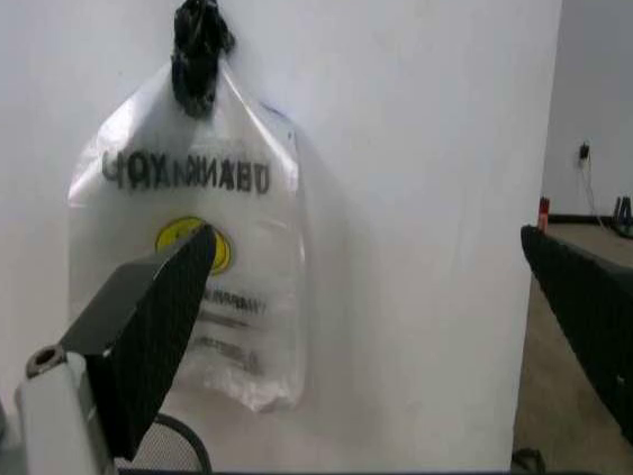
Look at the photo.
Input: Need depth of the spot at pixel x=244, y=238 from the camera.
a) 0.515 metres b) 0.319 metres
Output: a) 0.515 metres
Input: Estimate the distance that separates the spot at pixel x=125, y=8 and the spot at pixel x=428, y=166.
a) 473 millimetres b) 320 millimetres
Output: a) 473 millimetres
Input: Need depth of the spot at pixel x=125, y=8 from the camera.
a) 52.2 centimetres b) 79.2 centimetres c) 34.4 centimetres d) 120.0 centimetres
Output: a) 52.2 centimetres
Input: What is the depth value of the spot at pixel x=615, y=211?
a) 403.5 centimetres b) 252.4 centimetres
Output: b) 252.4 centimetres
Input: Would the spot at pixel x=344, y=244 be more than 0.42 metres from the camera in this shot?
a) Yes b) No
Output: a) Yes
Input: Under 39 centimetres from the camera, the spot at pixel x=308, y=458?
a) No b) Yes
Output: a) No
